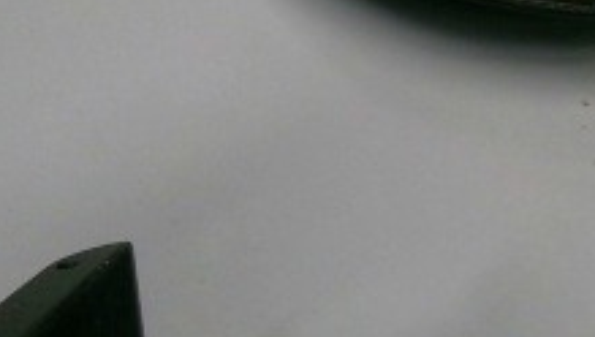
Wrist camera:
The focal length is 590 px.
Measured from the camera, the farther of the surface at (433, 202) and the surface at (419, 39) is the surface at (419, 39).
From the lens, the surface at (33, 88) is about 18 centimeters away.
Measured point to point, the surface at (463, 25) and the surface at (520, 72) are 3 centimeters apart.
The camera sees the surface at (463, 25) at a depth of 20 centimeters.
The depth of the surface at (354, 110) is 17 centimeters.
As far as I can tell, the surface at (9, 61) is 19 centimeters from the camera.
